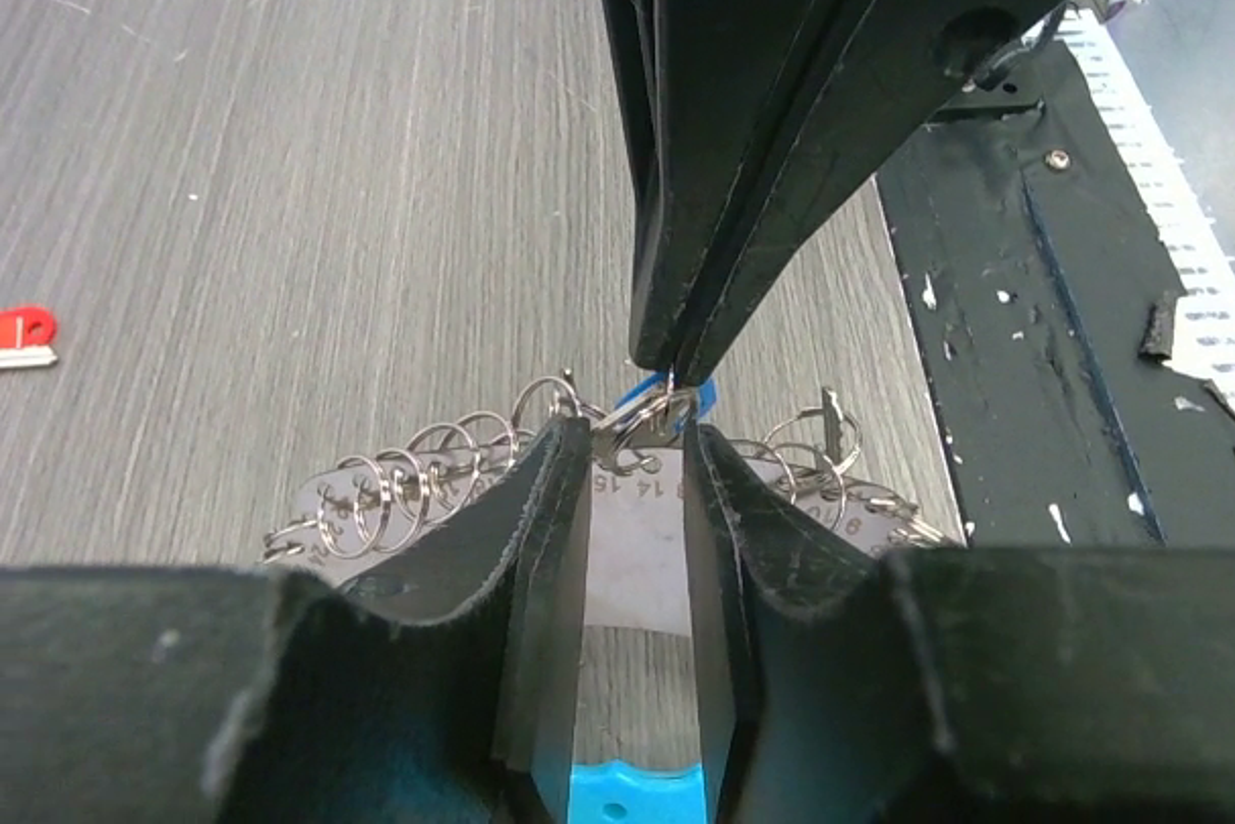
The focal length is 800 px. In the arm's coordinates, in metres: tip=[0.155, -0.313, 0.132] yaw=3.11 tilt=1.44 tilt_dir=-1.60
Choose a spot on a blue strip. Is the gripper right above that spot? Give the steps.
Blue strip: pixel (617, 792)
Spot straight below the gripper: (636, 445)
Gap right in the image ≈ -0.012 m
Gap up in the image ≈ -0.052 m
Image right, in the arm's axes = (cos(yaw), sin(yaw)) = (cos(3.11), sin(3.11)) = (-1.000, 0.032)
Image up, in the arm's axes = (-sin(yaw), cos(yaw)) = (-0.032, -1.000)
Move = gap right * image right + gap up * image up = -0.012 * (-1.000, 0.032) + (-0.052) * (-0.032, -1.000) = (0.014, 0.052) m
New position = tip + move = (0.155, -0.313) + (0.014, 0.052) = (0.169, -0.261) m
Length of the move = sqrt(0.014^2 + 0.052^2) = 0.054 m
Lined up (within 0.02 m)? 0.054 >= 0.02, so no
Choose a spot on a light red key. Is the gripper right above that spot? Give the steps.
Light red key: pixel (29, 326)
Spot straight below the gripper: (636, 445)
Gap right in the image ≈ -0.237 m
Gap up in the image ≈ 0.104 m
Image right, in the arm's axes = (cos(yaw), sin(yaw)) = (cos(3.11), sin(3.11)) = (-1.000, 0.032)
Image up, in the arm's axes = (-sin(yaw), cos(yaw)) = (-0.032, -1.000)
Move = gap right * image right + gap up * image up = -0.237 * (-1.000, 0.032) + 0.104 * (-0.032, -1.000) = (0.234, -0.112) m
New position = tip + move = (0.155, -0.313) + (0.234, -0.112) = (0.389, -0.425) m
Length of the move = sqrt(0.234^2 + (-0.112)^2) = 0.259 m
Lined up (within 0.02 m)? 0.259 >= 0.02, so no
